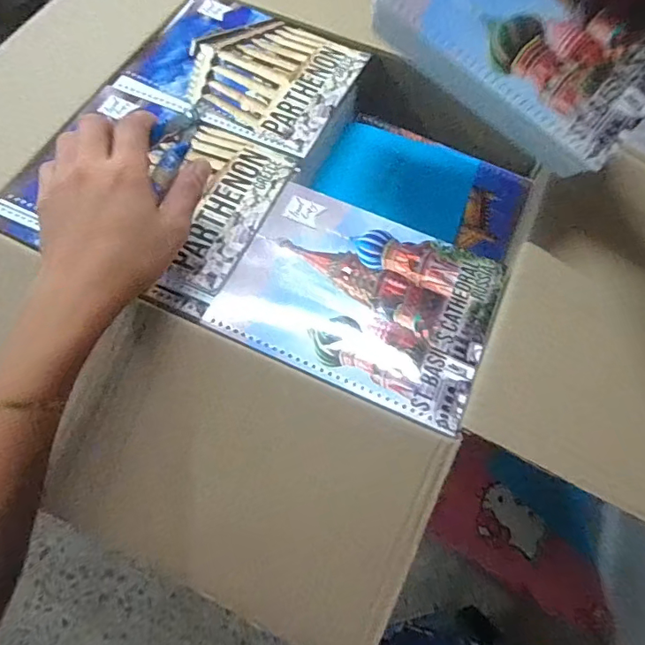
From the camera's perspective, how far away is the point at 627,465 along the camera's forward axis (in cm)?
35.8

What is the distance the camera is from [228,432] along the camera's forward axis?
1.201 ft

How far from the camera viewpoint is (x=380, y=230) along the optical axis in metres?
0.407

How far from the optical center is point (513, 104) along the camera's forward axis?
33.6 centimetres

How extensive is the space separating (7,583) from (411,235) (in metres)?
0.359

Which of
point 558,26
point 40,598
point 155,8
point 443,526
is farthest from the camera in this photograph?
point 40,598

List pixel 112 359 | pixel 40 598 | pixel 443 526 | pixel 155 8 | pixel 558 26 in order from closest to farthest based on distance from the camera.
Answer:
1. pixel 558 26
2. pixel 112 359
3. pixel 155 8
4. pixel 443 526
5. pixel 40 598

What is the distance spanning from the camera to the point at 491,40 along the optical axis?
325 millimetres

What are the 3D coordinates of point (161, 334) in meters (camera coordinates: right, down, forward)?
(-0.118, 0.007, 0.373)

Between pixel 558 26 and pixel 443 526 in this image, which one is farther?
pixel 443 526

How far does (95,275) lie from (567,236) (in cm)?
36.8

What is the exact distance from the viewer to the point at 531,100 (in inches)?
13.07

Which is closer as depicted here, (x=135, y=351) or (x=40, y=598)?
(x=135, y=351)

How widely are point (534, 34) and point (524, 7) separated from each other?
0.019m

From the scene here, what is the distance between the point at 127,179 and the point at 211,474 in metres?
0.209

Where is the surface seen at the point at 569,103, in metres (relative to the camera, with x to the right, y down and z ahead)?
(0.172, -0.153, 0.330)

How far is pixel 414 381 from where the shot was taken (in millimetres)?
360

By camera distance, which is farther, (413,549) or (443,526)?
(443,526)

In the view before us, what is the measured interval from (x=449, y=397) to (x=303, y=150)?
0.817 ft

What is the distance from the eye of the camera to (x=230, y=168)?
42.9cm

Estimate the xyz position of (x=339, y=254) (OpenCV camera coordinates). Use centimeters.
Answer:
(1.4, -5.6, 39.7)

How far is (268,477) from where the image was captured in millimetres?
364

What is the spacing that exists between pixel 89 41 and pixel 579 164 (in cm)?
51.5
